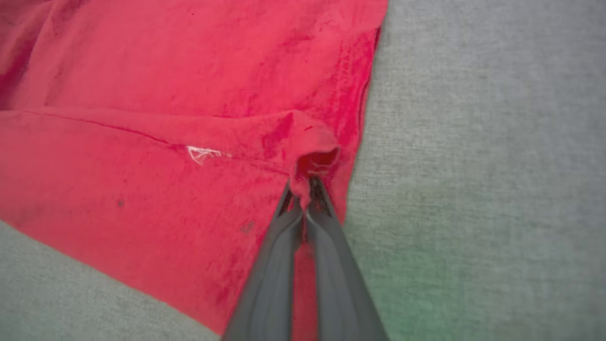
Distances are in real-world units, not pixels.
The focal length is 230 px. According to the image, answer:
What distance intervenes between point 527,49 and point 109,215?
237 millimetres

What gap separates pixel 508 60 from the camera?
111mm

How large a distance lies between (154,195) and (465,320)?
15.2 cm

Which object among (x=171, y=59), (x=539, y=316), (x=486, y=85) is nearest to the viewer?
(x=539, y=316)

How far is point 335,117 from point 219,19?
4.48 inches

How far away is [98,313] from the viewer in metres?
0.11

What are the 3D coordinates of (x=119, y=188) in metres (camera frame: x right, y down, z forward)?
(-0.102, 0.011, 0.126)

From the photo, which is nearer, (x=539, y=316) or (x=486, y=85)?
(x=539, y=316)

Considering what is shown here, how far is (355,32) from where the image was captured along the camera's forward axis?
126 millimetres

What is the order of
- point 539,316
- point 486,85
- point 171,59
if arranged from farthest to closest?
point 171,59 → point 486,85 → point 539,316

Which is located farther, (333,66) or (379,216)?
(333,66)

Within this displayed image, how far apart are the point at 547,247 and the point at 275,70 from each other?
14.7cm

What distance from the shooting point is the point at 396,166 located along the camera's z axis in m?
0.10

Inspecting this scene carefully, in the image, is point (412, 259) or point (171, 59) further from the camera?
point (171, 59)

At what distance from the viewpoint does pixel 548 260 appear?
85 millimetres

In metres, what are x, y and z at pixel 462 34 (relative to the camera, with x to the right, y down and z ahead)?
(0.087, -0.072, 0.120)

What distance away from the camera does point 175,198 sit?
119 mm

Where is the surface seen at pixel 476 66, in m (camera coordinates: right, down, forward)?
(0.088, -0.051, 0.113)

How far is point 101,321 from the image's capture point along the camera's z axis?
11.3 cm

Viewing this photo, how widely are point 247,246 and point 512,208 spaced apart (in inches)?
4.43

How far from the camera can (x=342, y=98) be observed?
0.12 metres

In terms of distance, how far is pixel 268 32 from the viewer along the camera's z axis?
5.51 inches

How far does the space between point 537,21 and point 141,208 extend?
23.6 cm
